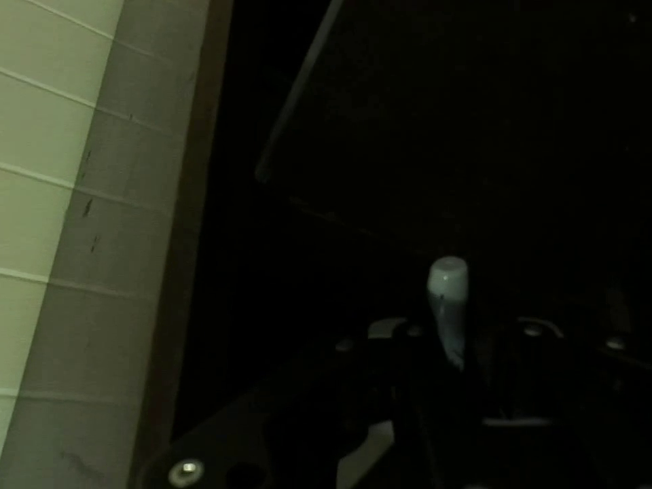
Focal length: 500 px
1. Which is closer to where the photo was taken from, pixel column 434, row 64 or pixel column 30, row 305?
Pixel column 434, row 64 is nearer.
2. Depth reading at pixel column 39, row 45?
That's 456 mm.
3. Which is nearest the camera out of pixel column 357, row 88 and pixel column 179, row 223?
That's pixel column 179, row 223.
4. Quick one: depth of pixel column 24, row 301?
382 mm or so.
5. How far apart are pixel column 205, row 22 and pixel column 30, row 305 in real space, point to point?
My estimate is 297 mm.
